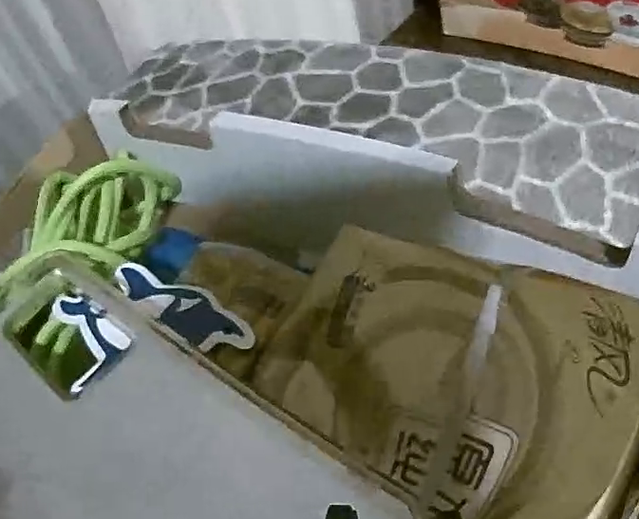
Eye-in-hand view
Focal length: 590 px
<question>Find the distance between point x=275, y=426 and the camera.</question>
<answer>5.3 inches</answer>
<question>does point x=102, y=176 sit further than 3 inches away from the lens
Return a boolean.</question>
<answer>True</answer>
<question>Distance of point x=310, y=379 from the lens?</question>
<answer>5.7 inches</answer>
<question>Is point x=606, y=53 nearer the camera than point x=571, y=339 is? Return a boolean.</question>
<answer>False</answer>
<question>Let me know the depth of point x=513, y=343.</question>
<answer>4.8 inches</answer>
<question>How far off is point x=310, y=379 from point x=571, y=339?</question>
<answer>2.5 inches</answer>
